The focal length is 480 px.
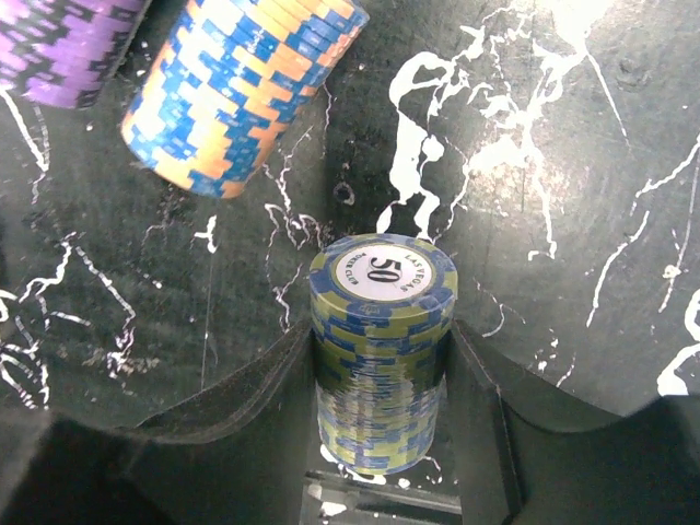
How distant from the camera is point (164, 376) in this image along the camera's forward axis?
23.3 cm

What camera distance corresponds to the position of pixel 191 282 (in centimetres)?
20.4

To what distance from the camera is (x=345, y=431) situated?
13.7 centimetres

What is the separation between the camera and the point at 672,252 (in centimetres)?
17.3

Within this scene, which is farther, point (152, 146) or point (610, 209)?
point (610, 209)

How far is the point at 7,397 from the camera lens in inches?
9.90

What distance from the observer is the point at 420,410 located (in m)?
0.133

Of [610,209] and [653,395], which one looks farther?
[653,395]

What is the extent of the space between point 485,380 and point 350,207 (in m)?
0.102

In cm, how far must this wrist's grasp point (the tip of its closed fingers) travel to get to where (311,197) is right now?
6.0

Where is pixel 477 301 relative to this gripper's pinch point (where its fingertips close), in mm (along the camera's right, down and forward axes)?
(43, -4, 45)

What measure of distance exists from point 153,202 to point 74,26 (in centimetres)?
7.2

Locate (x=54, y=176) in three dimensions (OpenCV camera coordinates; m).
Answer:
(-0.110, -0.032, 0.186)

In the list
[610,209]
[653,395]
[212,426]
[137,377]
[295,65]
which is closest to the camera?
[212,426]

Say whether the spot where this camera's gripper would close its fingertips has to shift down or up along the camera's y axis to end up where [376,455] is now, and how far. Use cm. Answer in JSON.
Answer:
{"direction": "down", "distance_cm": 3.6}

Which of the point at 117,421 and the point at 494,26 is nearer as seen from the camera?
the point at 494,26

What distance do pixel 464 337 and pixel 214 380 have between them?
0.149 metres

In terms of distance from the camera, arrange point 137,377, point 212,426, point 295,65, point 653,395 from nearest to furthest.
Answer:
point 212,426, point 295,65, point 653,395, point 137,377

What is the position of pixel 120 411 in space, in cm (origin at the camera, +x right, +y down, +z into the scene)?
(-11.6, 7.6, 24.9)

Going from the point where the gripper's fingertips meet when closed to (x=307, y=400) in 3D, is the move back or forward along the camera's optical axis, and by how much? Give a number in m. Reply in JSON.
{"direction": "back", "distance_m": 0.024}

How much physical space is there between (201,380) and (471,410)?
0.539 feet

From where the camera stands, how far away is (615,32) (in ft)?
0.460

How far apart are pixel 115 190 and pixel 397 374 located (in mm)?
132

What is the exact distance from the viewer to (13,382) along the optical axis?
24.5cm

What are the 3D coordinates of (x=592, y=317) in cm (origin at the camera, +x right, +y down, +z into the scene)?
(10.3, 2.3, 19.2)

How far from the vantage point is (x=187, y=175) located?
13.7cm

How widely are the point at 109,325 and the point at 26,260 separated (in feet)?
0.137
